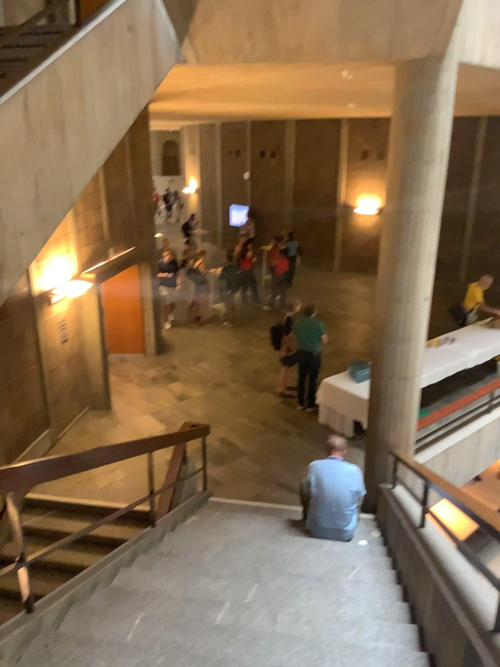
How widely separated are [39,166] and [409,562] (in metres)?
3.24

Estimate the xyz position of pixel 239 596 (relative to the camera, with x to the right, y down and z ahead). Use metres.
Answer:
(-0.06, 1.60, 3.28)

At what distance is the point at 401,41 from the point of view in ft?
14.5

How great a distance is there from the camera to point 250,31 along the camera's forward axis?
4.67 meters

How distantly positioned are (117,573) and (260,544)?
1.30 meters

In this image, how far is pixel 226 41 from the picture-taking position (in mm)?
4832

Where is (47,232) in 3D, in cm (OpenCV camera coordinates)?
(-108, -50, 295)

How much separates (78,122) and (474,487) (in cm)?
288

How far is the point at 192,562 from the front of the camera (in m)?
3.81

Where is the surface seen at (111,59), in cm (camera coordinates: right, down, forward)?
(-88, -170, 354)

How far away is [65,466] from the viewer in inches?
107

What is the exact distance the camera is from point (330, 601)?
3.29 metres

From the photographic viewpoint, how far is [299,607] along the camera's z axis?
3176 millimetres

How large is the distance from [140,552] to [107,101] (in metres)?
3.05

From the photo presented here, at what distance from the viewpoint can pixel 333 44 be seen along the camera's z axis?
183 inches

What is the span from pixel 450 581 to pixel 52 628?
6.57ft

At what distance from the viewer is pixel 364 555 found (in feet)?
13.8
